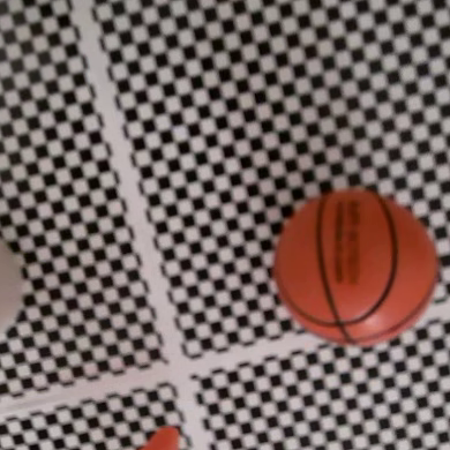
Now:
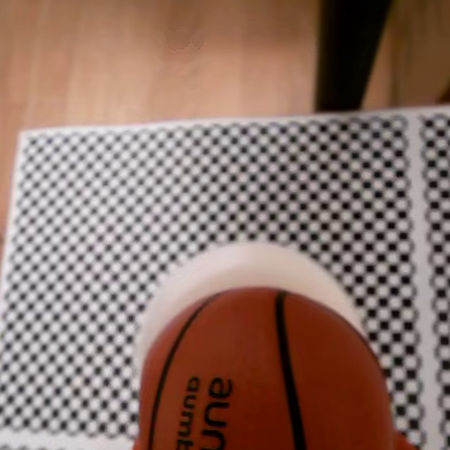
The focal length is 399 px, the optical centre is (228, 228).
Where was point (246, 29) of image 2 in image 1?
out of view
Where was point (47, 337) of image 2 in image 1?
out of view
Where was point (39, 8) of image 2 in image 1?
out of view
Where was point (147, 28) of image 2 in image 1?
out of view
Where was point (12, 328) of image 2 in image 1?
out of view
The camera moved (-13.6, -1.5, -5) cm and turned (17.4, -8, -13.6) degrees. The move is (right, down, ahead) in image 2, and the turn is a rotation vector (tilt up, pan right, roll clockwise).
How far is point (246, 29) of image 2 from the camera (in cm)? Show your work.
Match in image 1: out of view, so can't triangulate
Estimated depth: about 95.5 cm
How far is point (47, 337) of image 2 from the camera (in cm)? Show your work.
Match in image 1: out of view, so can't triangulate
Estimated depth: about 26.1 cm
